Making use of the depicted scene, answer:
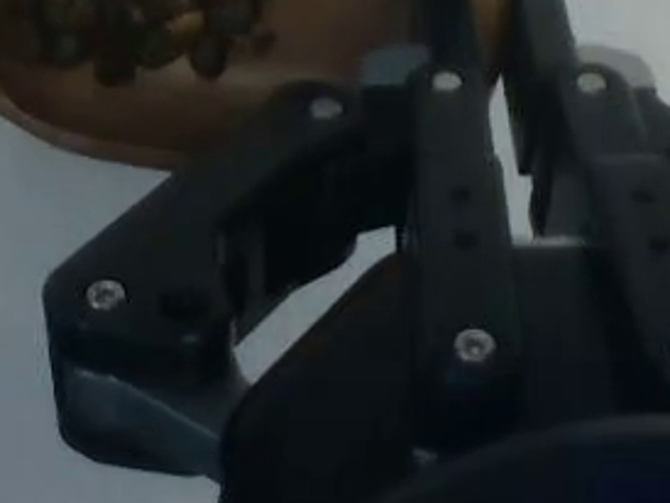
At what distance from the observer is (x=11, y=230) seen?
469 millimetres

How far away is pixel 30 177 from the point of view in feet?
1.503

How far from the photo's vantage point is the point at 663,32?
42.9cm

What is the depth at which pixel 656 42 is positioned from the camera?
1.411 ft
